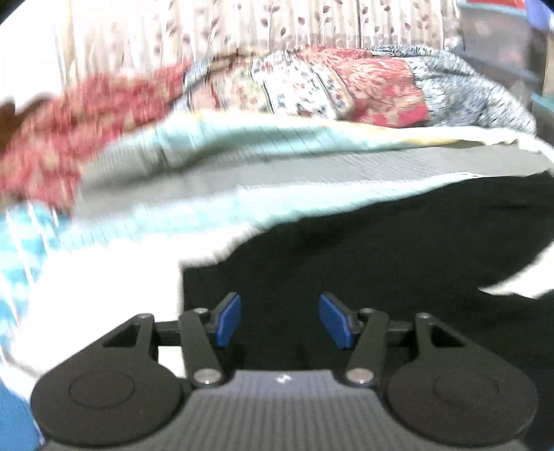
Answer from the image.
(1) Assess if the black pants at (381,256) is at a larger distance from the camera than the bed quilt at (242,180).
Solution: No.
(2) Assess if pixel (277,200) is at a larger distance from the camera than the patterned curtain at (242,27).
Solution: No.
(3) Assess if pixel (383,35) is at a larger distance from the camera than pixel (261,115).
Solution: Yes.
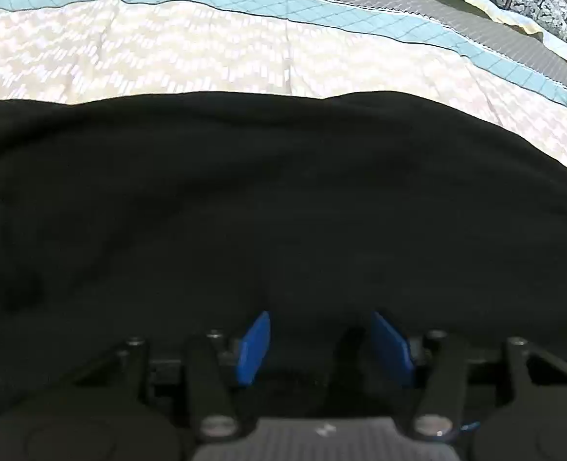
(4) Assess if the patterned bedspread at (200,40) is at a larger distance from the camera than pixel (407,25).
Solution: No.
(5) Assess if pixel (289,348) is at a larger distance from the camera than pixel (543,460).
Solution: Yes.
(6) Assess if pixel (552,180) is at a larger distance from the camera than pixel (173,136).
Solution: Yes.
